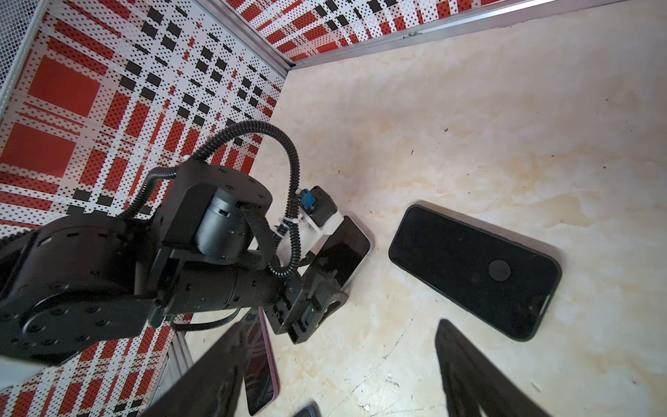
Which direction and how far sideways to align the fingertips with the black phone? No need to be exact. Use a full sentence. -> For the fingers to line up with the black phone, the hand should shift 135 millimetres right.
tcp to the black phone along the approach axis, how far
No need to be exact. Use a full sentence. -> Along the gripper's pointing direction, the black phone lies ahead of the fingertips by 114 millimetres.
